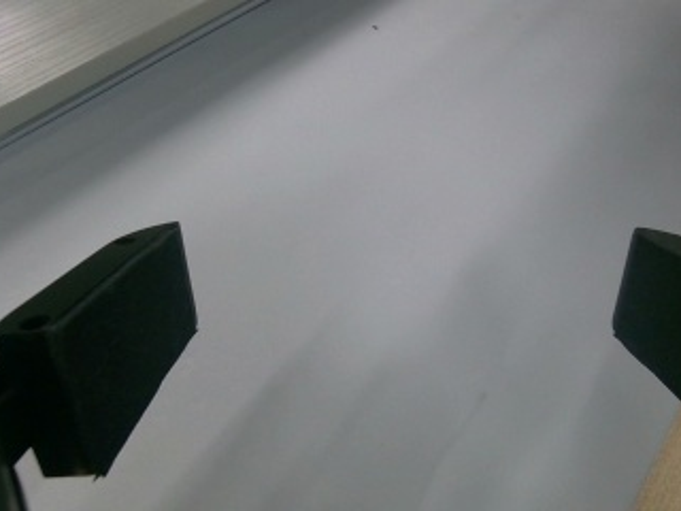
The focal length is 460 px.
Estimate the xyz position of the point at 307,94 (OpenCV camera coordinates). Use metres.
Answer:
(-0.014, -0.068, 0.197)

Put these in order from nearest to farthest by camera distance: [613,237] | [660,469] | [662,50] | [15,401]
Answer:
1. [15,401]
2. [660,469]
3. [613,237]
4. [662,50]

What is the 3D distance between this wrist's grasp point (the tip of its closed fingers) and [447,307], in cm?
3.6

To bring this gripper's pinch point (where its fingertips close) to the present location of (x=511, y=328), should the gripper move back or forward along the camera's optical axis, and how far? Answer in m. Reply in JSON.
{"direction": "forward", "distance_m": 0.026}

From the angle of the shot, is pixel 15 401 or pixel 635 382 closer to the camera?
pixel 15 401

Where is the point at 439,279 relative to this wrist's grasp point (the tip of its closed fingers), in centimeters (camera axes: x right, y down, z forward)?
(1.4, 0.1, 3.6)

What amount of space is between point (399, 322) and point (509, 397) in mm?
38

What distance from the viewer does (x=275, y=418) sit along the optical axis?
0.411ft

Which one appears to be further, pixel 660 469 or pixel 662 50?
pixel 662 50

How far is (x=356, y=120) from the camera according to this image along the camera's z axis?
0.617ft

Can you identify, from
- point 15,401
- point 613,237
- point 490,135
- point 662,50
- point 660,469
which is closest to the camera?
point 15,401

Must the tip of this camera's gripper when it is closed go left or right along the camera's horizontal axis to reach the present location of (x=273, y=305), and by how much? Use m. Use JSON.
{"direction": "left", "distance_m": 0.039}

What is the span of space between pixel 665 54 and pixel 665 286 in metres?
0.191

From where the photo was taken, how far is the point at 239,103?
0.195 metres

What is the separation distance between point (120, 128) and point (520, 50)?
0.180 meters

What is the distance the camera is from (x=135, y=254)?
81mm

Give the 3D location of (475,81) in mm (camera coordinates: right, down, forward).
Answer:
(60, -77, 200)

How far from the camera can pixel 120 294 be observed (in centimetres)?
7.3

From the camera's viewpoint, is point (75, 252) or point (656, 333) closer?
point (656, 333)

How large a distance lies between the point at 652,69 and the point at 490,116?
0.287 ft

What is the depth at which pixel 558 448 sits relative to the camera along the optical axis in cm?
11.9

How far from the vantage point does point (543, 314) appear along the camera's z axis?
0.140 m

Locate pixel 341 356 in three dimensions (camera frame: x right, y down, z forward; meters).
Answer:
(0.000, 0.029, 0.134)

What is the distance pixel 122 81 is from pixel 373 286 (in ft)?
0.477

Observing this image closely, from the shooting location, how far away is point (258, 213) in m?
0.163

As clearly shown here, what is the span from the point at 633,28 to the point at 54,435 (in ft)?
0.916

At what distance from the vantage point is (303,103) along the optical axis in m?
0.194
